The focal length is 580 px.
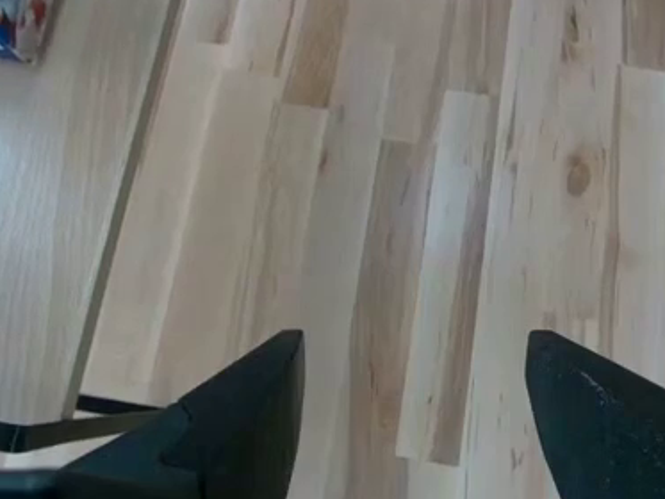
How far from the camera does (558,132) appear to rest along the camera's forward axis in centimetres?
44.1

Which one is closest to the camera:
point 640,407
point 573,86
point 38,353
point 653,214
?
point 640,407

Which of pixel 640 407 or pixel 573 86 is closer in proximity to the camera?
pixel 640 407

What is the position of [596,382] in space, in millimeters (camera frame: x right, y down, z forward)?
(37, 19, 79)

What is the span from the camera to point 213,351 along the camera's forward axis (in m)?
0.42

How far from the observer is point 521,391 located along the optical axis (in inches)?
15.69

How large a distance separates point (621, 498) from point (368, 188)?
379 millimetres

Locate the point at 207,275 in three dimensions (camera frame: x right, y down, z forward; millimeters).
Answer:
(-92, 19, 435)

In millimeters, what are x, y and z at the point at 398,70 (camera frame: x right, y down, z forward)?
(54, -144, 463)

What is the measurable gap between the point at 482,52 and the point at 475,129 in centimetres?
6.8

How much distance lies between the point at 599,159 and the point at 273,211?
10.00 inches

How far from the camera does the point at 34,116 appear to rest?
308 millimetres

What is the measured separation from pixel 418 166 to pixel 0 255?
11.09 inches

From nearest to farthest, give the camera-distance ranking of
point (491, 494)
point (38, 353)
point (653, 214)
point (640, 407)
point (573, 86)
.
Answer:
point (640, 407) < point (38, 353) < point (491, 494) < point (653, 214) < point (573, 86)

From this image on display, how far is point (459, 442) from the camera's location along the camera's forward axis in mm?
394

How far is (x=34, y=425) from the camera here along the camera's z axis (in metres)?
0.25

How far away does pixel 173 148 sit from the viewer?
1.512ft

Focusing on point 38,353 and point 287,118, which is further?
point 287,118

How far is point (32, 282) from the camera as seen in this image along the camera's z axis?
0.943ft

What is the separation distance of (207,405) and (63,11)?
1.035 feet

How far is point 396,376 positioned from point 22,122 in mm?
277

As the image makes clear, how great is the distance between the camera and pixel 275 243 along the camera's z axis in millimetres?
437

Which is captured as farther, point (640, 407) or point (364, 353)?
point (364, 353)
